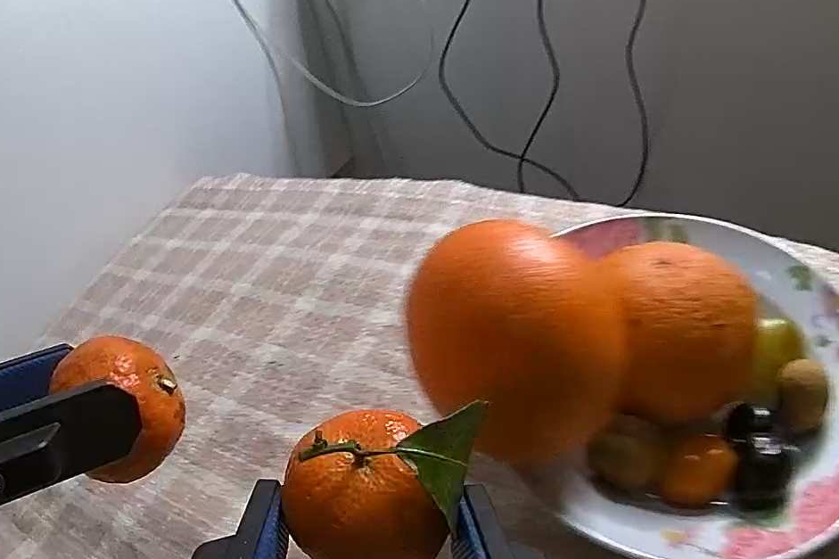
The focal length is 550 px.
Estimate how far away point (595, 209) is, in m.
0.312
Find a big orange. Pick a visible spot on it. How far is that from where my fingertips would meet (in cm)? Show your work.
Where the fingertips would meet: at (368, 511), depth ≈ 12.9 cm
Big orange: at (511, 321), depth ≈ 13.5 cm
Ahead = object depth - fingertip depth = 13.5 - 12.9 = 0.6 cm
Right of the fingertips ≈ 3.6 cm
Down from the fingertips ≈ -4.6 cm
Straight-line distance = sqrt(ahead^2 + right^2 + down^2) = sqrt(0.6^2 + 3.6^2 + (-4.6)^2) = 5.9 cm
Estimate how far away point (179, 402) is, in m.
0.136
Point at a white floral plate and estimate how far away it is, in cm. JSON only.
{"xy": [813, 502], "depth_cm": 13.3}
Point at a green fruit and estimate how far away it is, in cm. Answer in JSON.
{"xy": [778, 337], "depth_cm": 17.0}
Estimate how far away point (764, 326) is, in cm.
17.5
